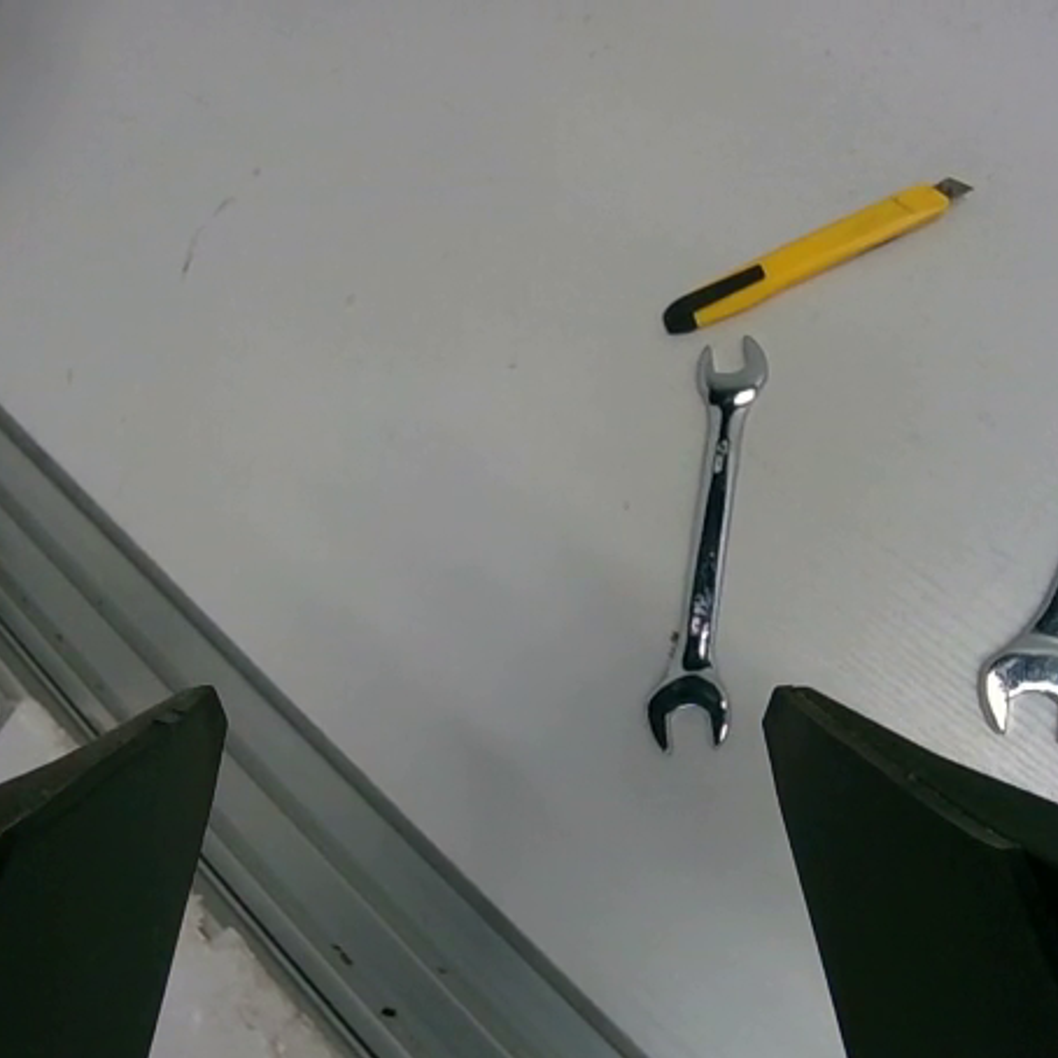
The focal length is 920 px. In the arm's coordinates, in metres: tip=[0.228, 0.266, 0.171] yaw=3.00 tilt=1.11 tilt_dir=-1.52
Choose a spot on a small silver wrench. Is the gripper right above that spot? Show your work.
Small silver wrench: pixel (690, 686)
Where the gripper would land: (688, 744)
Error right in the image ≈ 0.002 m
Error up in the image ≈ 0.021 m
Image right, in the arm's axes = (cos(yaw), sin(yaw)) = (cos(3.00), sin(3.00)) = (-0.990, 0.141)
Image up, in the arm's axes = (-sin(yaw), cos(yaw)) = (-0.141, -0.990)
Move = error right × image right + error up × image up = 0.002 × (-0.990, 0.141) + 0.021 × (-0.141, -0.990) = (-0.005, -0.021) m
New position = tip + move = (0.228, 0.266) + (-0.005, -0.021) = (0.223, 0.245) m
Distance to move = √((-0.005)² + (-0.021)²) = 0.022 m
Lined up (within 0.02 m)? 0.022 ≥ 0.02, so no
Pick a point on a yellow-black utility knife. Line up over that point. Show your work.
Yellow-black utility knife: pixel (914, 208)
Where the gripper would land: (688, 744)
Error right in the image ≈ 0.092 m
Error up in the image ≈ 0.183 m
Image right, in the arm's axes = (cos(yaw), sin(yaw)) = (cos(3.00), sin(3.00)) = (-0.990, 0.141)
Image up, in the arm's axes = (-sin(yaw), cos(yaw)) = (-0.141, -0.990)
Move = error right × image right + error up × image up = 0.092 × (-0.990, 0.141) + 0.183 × (-0.141, -0.990) = (-0.117, -0.168) m
New position = tip + move = (0.228, 0.266) + (-0.117, -0.168) = (0.111, 0.098) m
Distance to move = √((-0.117)² + (-0.168)²) = 0.205 m
Lined up to begin with (within 0.02 m)? 0.205 ≥ 0.02, so no
